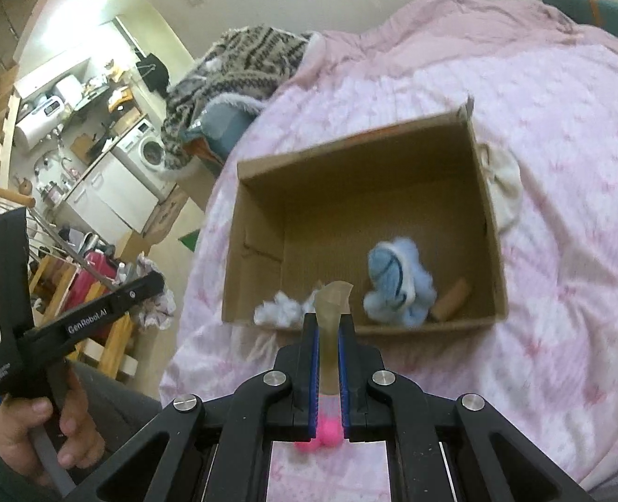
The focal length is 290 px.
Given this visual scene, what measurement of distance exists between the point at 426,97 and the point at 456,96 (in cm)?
8.0

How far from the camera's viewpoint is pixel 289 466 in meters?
0.235

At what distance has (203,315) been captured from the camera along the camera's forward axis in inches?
18.82

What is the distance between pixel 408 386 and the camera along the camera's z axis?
0.070 metres

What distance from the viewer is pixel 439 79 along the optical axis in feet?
1.999

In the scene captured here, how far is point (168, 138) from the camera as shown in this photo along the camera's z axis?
0.961m

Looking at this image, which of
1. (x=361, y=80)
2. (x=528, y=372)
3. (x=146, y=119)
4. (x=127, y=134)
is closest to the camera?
(x=528, y=372)

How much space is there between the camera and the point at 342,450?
23.0cm

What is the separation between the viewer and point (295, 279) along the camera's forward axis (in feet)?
1.286

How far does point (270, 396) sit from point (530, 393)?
23.7cm

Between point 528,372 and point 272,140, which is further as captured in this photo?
point 272,140

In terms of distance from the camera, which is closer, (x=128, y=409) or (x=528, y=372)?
(x=528, y=372)

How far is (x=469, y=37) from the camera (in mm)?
751

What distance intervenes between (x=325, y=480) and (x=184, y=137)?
0.687m

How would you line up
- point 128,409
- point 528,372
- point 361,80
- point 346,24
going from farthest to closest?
1. point 346,24
2. point 361,80
3. point 128,409
4. point 528,372

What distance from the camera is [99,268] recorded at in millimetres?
1625

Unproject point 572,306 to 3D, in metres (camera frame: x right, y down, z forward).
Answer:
(0.265, 0.057, 0.194)

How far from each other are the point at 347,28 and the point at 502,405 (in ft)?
5.751

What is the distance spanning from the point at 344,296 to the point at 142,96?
135.78 inches

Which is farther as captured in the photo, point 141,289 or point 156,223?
point 156,223

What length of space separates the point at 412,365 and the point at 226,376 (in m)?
0.248

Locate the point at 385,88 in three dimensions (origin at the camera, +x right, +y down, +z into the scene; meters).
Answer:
(0.223, -0.489, 0.739)

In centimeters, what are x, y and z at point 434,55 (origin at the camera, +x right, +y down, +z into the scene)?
(43.2, -70.0, 77.4)
